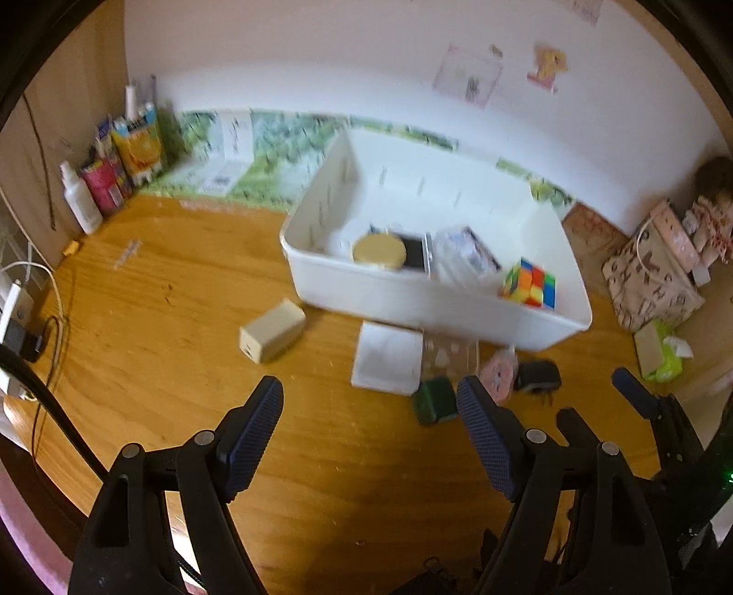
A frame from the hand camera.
Any idea how far the green-and-gold bottle at (434, 403) is from the pink tape dispenser at (500, 373) in cm? About 9.5 cm.
If you measured straight from the white bin at (412, 298) to the white card at (387, 357) with a ruler, what would you get in cm? About 5.5 cm.
Tell me how far into the scene point (488, 111) sits, measured from the camera. In cm, please. About 28.2 cm.
is the beige block at (273, 330) behind the pink tape dispenser at (500, 373) depth-wise
(Y/N) N.
The gold-lidded jar at (379, 251) and the white card at (387, 357): which one is nearer to the camera? The white card.
Which one is less deep in the scene, the green-and-gold bottle at (434, 403) or the black charger at (536, 375)? The green-and-gold bottle.
